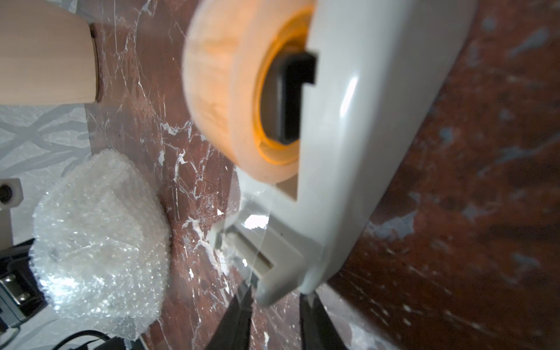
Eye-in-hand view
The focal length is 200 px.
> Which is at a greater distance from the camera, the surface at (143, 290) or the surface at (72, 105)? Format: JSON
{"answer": "surface at (72, 105)"}
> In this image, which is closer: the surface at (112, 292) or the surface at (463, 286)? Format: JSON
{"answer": "surface at (463, 286)"}
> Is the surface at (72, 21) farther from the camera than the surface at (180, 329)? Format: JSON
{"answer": true}
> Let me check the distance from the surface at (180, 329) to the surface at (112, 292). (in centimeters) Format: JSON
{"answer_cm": 11}
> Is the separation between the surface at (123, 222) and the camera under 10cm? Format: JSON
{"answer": false}
